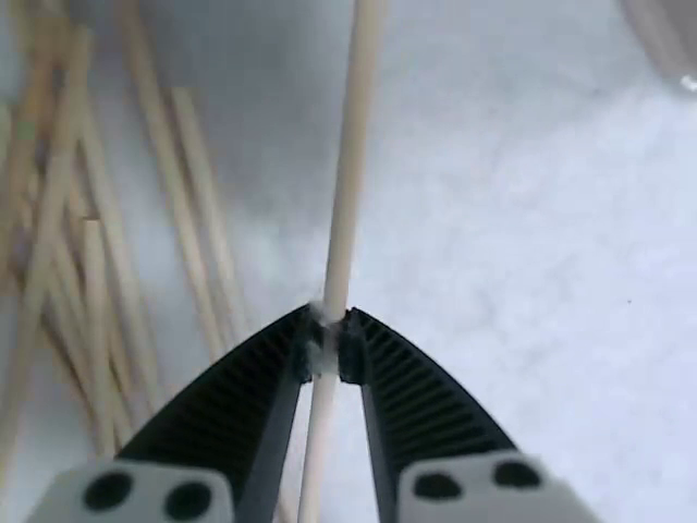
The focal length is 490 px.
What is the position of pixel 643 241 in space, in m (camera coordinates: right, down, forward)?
(0.085, -0.006, 0.147)

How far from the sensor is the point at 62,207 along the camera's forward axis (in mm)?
144

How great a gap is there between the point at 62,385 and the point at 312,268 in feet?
0.306

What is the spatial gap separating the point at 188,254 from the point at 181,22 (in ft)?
0.207

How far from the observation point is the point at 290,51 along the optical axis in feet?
0.424

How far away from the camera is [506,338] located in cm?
15.8

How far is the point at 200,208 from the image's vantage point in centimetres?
14.3

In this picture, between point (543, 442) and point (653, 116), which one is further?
point (543, 442)

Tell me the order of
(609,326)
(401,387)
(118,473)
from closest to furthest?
(118,473) < (401,387) < (609,326)

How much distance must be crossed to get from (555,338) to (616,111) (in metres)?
0.070

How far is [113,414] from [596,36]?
0.606 feet

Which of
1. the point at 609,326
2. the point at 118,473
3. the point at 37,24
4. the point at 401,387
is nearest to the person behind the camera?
the point at 118,473

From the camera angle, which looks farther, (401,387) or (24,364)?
(24,364)

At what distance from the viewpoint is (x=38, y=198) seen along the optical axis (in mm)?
143

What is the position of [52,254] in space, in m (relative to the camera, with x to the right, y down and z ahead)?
(-0.092, -0.002, 0.149)

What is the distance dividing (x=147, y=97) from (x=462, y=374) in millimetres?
125

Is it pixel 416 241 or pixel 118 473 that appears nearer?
pixel 118 473

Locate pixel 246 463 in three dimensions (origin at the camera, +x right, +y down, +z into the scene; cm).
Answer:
(-1.9, 3.4, 8.2)

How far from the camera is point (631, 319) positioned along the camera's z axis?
0.155 m

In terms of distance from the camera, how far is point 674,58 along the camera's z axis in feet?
0.425

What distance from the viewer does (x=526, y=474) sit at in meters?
0.077

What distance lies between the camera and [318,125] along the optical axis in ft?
0.446

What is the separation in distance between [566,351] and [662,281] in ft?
0.116
